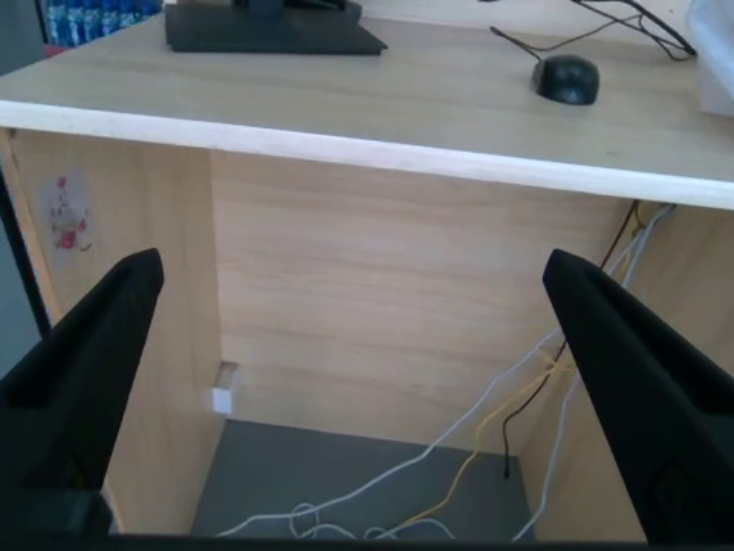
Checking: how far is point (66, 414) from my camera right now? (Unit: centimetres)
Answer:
7.4cm from the camera.
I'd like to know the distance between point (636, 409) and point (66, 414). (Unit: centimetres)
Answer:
Best guess: 10.1cm.
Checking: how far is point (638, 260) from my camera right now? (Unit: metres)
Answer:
It's roughly 0.816m from the lens.
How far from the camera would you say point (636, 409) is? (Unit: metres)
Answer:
That's 0.097m.
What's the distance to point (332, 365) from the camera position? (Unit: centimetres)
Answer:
102.5cm.
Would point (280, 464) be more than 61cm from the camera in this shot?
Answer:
Yes.
